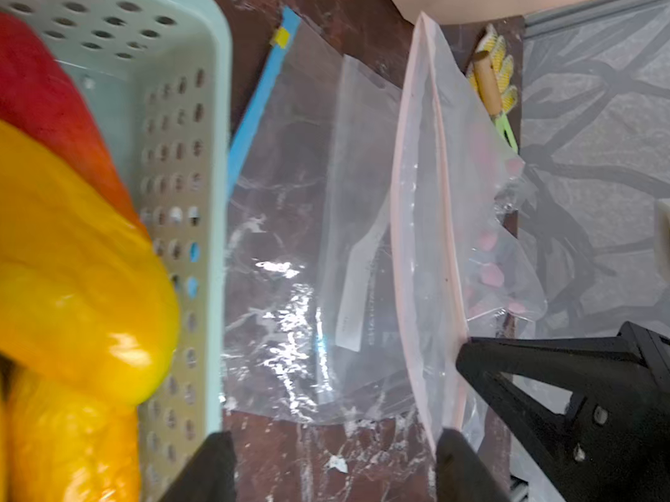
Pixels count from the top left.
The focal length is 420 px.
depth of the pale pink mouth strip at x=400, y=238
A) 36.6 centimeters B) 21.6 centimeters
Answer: B) 21.6 centimeters
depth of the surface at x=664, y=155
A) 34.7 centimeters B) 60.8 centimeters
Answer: B) 60.8 centimeters
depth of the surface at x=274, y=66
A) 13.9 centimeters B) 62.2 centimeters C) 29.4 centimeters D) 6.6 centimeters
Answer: C) 29.4 centimeters
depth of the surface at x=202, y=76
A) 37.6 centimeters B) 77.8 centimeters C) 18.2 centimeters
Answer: C) 18.2 centimeters
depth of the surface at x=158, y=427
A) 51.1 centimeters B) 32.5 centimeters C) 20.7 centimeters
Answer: C) 20.7 centimeters
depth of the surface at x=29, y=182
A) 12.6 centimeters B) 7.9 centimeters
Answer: A) 12.6 centimeters
